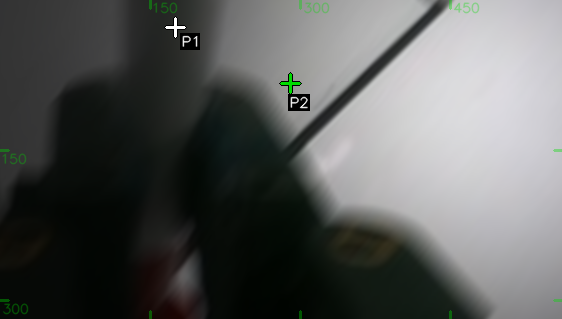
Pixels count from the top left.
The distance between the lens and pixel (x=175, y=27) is 8.4 centimeters.
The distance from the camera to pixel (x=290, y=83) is 20.1 centimeters.
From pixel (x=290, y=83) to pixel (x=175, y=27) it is 11.8 centimeters.
